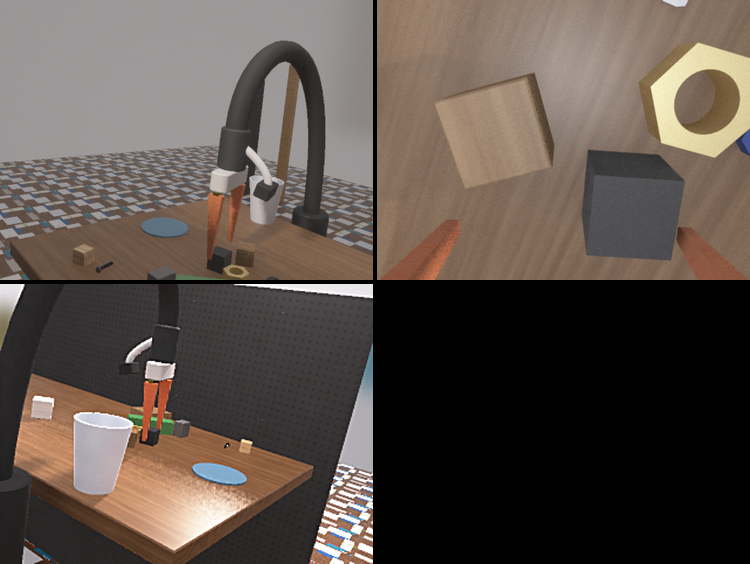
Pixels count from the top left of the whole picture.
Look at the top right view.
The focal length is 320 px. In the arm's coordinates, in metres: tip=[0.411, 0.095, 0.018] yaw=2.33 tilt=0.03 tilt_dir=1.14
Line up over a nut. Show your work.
Nut: pixel (722, 110)
Where the gripper would land: (567, 204)
Gap right in the image: about 0.061 m
Gap up in the image: about 0.048 m
Image right, in the arm's axes = (cos(yaw), sin(yaw)) = (cos(2.33), sin(2.33)) = (-0.688, 0.725)
Image up, in the arm's axes = (-sin(yaw), cos(yaw)) = (-0.725, -0.688)
Move = gap right * image right + gap up * image up = 0.061 * (-0.688, 0.725) + 0.048 * (-0.725, -0.688) = (-0.077, 0.011) m
Target = tip + move = (0.411, 0.095) + (-0.077, 0.011) = (0.334, 0.106) m
Distance to move = sqrt((-0.077)^2 + 0.011^2) = 0.078 m
Lined up before moving (within 0.02 m)? 0.078 >= 0.02, so no
